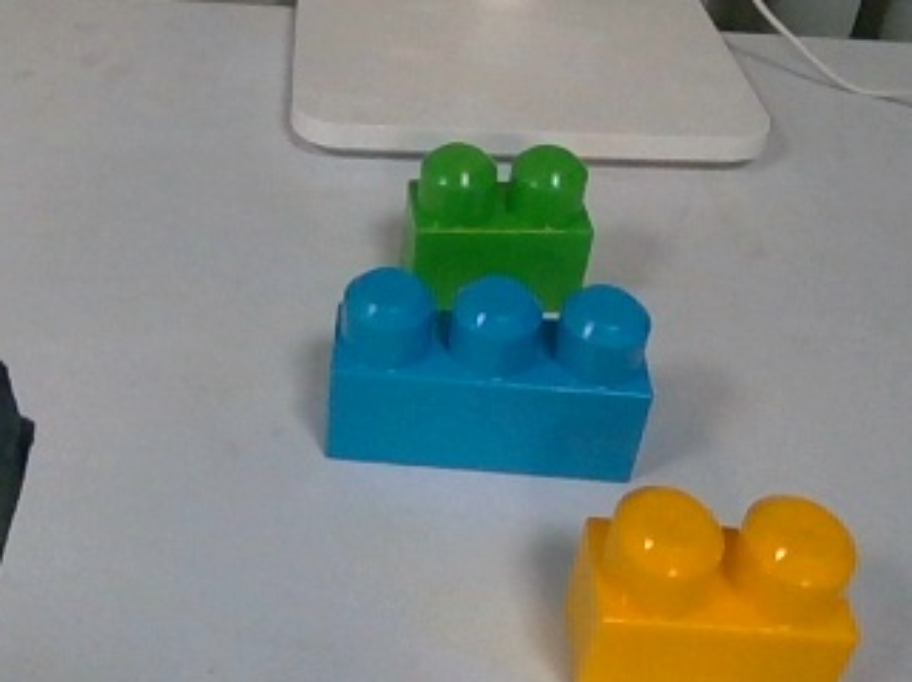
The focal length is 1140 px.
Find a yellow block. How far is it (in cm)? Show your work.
Position in the image: (714, 606)
Edge pixels: (569, 593), (852, 614)
Size in pixels = √((852 - 569)² + (614 - 593)²) = 284 px
Physical size ≈ 6.7 cm
Distance = focal length · physical size / size in pixels = 1140 · 6.7 / 284 = 26.9 cm
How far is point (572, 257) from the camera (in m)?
0.401
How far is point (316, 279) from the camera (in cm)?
43.3
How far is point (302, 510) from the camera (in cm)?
33.8
